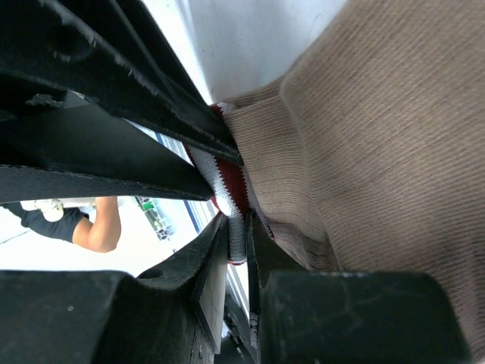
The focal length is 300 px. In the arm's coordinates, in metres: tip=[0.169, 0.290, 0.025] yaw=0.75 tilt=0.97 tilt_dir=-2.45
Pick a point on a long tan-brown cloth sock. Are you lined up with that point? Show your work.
Long tan-brown cloth sock: pixel (362, 144)
Going straight down, the gripper lands at: (261, 204)
Gap right in the image ≈ 0.042 m
Gap up in the image ≈ 0.070 m
Image right, in the arm's axes = (cos(yaw), sin(yaw)) = (cos(0.75), sin(0.75)) = (0.732, 0.682)
Image up, in the arm's axes = (-sin(yaw), cos(yaw)) = (-0.682, 0.732)
Move = gap right × image right + gap up × image up = 0.042 × (0.732, 0.682) + 0.070 × (-0.682, 0.732) = (-0.017, 0.080) m
Target = tip + move = (0.169, 0.290) + (-0.017, 0.080) = (0.152, 0.370) m
Length of the move = √((-0.017)² + 0.080²) = 0.082 m
Lined up (within 0.02 m)? 0.082 ≥ 0.02, so no
